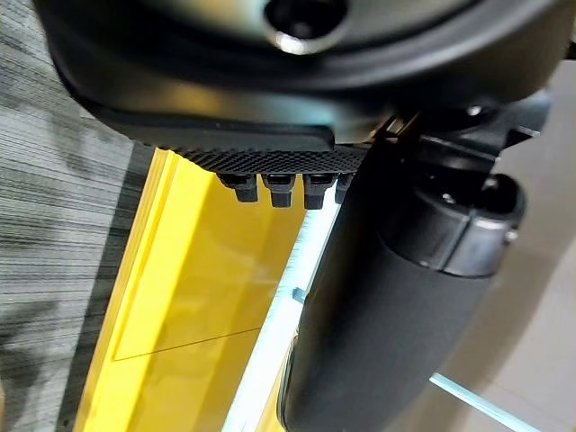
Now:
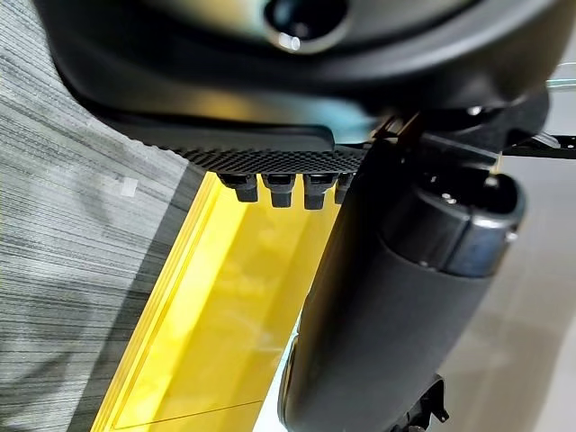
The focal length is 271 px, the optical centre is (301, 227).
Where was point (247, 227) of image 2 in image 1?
hidden
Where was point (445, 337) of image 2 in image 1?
on the gripper
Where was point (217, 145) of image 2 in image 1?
on the gripper
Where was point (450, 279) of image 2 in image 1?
on the gripper
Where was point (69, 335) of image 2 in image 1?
[56, 275]
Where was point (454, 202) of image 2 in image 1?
on the gripper
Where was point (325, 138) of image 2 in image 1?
on the gripper
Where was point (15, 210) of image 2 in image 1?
out of view
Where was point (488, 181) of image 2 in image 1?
on the gripper
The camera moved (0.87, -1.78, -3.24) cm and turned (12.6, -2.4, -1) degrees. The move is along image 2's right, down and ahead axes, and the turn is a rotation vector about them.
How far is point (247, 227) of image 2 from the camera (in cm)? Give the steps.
In image 1: hidden, so can't triangulate
Depth by eye ≈ 59.4 cm
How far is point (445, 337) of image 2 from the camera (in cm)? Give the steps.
In image 1: it moves with the camera, so can't triangulate
Depth by eye ≈ 6.3 cm
